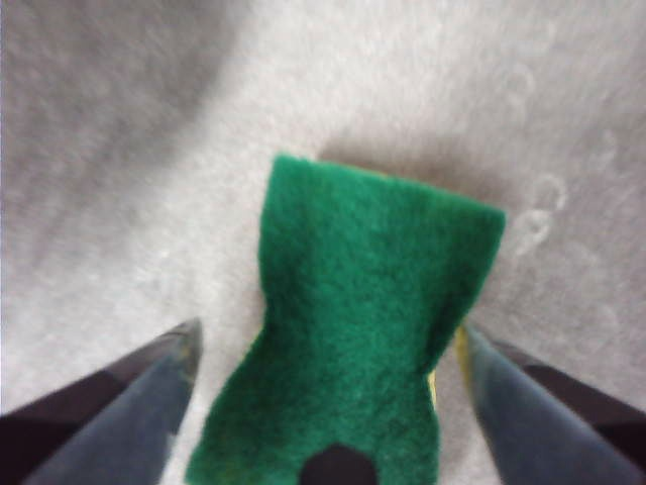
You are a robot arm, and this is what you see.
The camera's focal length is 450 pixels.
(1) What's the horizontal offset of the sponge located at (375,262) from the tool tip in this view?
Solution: right: 1.2 centimetres
